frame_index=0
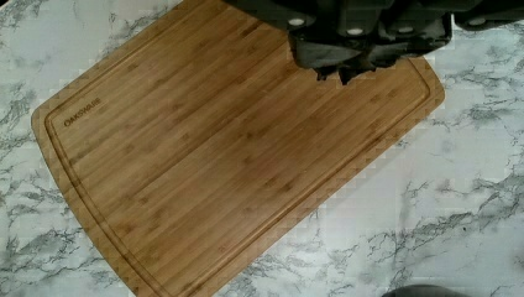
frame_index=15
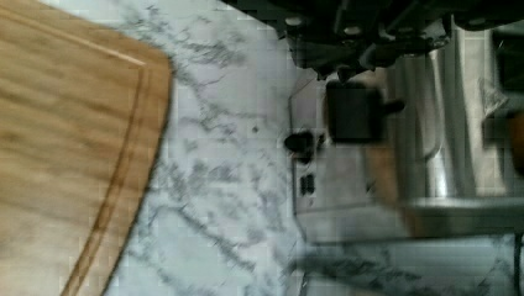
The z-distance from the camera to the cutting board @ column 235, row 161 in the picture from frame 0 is 43 cm.
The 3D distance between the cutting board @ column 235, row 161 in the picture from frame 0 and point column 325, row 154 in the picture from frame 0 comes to 10 cm.
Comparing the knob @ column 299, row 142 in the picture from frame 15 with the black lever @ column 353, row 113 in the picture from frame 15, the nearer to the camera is the black lever.
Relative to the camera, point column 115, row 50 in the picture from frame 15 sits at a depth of 33 cm.
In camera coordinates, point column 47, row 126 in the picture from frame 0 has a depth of 45 cm.
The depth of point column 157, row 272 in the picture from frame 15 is 32 cm.
